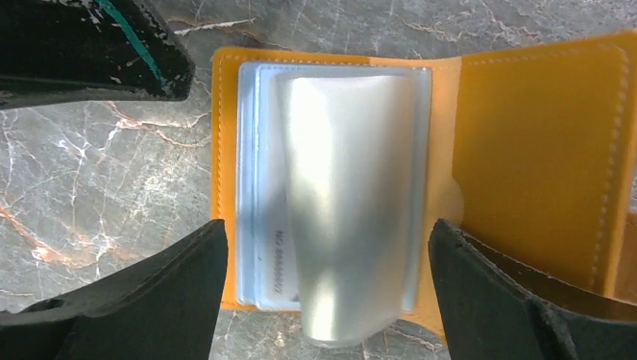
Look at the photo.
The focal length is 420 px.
depth gap the surface at 216,347 vs the surface at 90,307: 4.1 inches.
distance from camera to the surface at 73,233: 6.8 inches.
measured depth of the surface at 436,237: 5.4 inches.
farther of the surface at 28,186 and the surface at 168,41: The surface at 28,186.
range to the surface at 579,31: 6.1 inches.
direct distance the surface at 28,186–the surface at 579,31: 8.9 inches.
